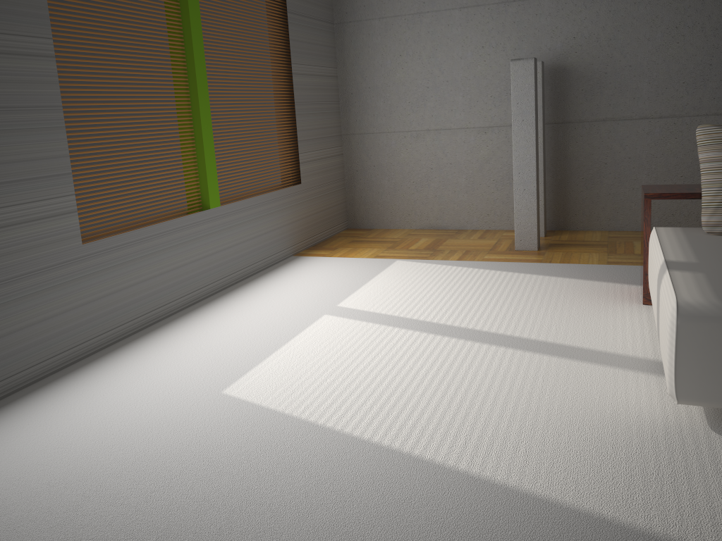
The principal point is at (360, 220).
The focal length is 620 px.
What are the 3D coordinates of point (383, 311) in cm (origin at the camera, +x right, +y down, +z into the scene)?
(15, 61, 418)

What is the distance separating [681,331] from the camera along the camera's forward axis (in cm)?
241

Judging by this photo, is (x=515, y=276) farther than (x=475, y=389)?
Yes

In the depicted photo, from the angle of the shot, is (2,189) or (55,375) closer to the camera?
(2,189)

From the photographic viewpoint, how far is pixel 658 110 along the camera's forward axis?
19.2 ft

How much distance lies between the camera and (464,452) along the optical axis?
94.6 inches

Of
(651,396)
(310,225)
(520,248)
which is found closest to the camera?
(651,396)

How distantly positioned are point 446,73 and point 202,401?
4.60 metres

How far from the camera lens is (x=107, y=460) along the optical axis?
2.52 metres

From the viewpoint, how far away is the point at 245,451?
8.25 ft

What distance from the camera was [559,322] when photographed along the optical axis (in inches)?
147

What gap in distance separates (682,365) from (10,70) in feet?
11.2

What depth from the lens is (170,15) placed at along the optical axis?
462 centimetres

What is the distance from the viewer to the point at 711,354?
7.82ft

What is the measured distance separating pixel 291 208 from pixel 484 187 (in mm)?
2078

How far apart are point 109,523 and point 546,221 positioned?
5.23 meters

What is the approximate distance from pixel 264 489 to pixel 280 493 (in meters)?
0.07

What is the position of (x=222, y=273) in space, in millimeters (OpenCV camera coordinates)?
(-1101, 421, 4952)

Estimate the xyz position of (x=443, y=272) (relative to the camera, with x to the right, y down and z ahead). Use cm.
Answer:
(67, 42, 504)

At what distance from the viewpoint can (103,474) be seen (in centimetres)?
242

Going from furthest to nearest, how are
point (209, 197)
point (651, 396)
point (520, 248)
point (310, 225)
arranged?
1. point (310, 225)
2. point (520, 248)
3. point (209, 197)
4. point (651, 396)

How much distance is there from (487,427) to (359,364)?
914 mm

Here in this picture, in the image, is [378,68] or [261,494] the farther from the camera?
[378,68]
